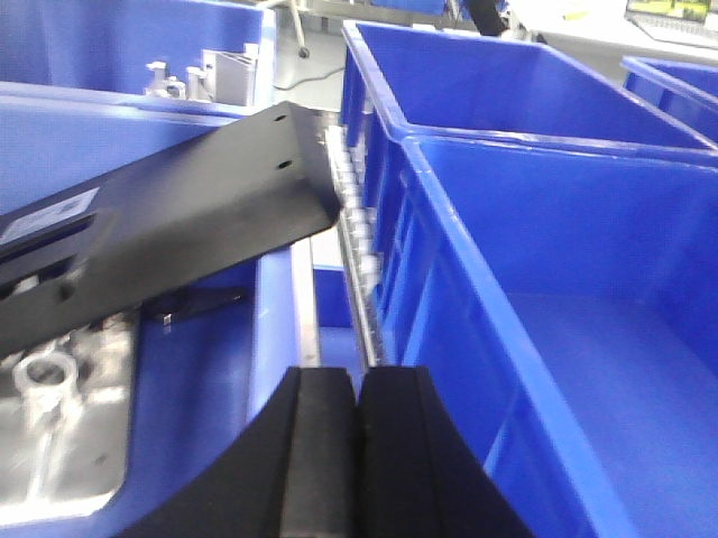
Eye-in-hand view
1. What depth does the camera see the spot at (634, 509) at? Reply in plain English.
The spot at (634, 509) is at a depth of 39.6 cm.
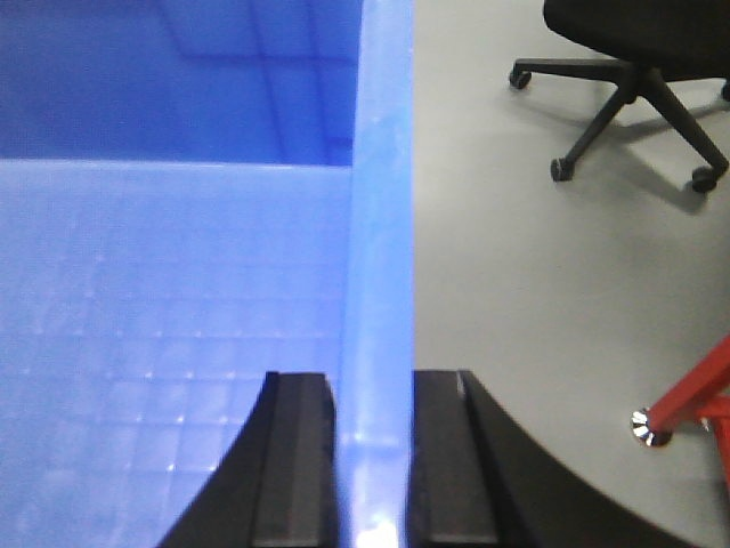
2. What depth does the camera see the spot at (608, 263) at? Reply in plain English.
The spot at (608, 263) is at a depth of 138.4 cm.
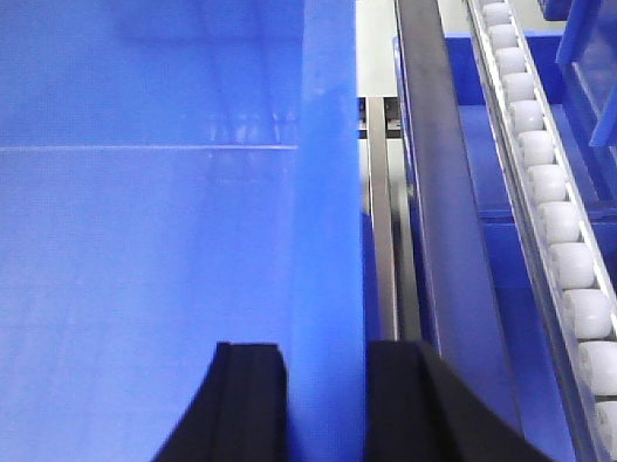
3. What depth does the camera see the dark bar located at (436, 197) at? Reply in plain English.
The dark bar located at (436, 197) is at a depth of 36.1 cm.
